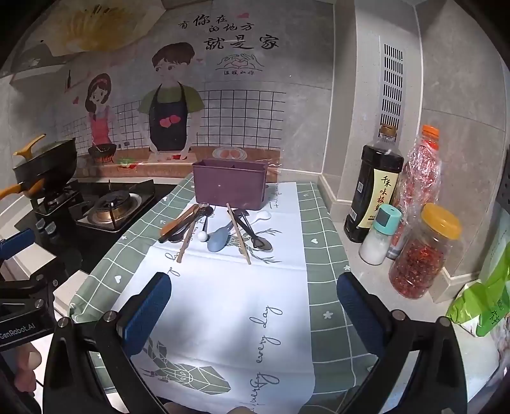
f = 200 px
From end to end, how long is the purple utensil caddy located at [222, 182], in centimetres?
18.4cm
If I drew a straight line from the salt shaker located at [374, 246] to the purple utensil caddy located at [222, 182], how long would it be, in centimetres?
37.8cm
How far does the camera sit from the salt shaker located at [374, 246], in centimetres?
33.2cm
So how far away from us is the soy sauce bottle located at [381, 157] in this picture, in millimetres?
304mm
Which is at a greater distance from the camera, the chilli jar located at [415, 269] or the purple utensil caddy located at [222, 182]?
The purple utensil caddy
